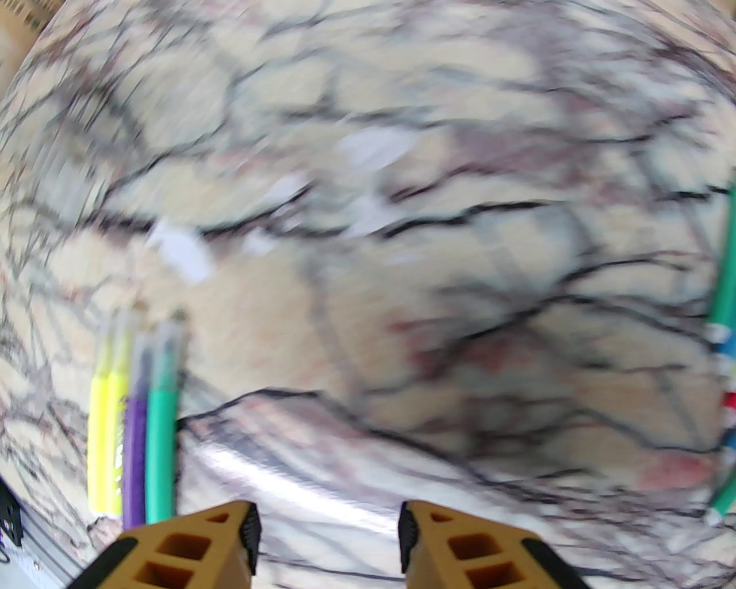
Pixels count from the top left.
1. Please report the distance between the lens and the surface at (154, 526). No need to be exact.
63 millimetres
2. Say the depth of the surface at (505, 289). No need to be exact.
155 millimetres
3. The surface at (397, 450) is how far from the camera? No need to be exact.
158 millimetres
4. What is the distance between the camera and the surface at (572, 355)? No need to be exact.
143 millimetres
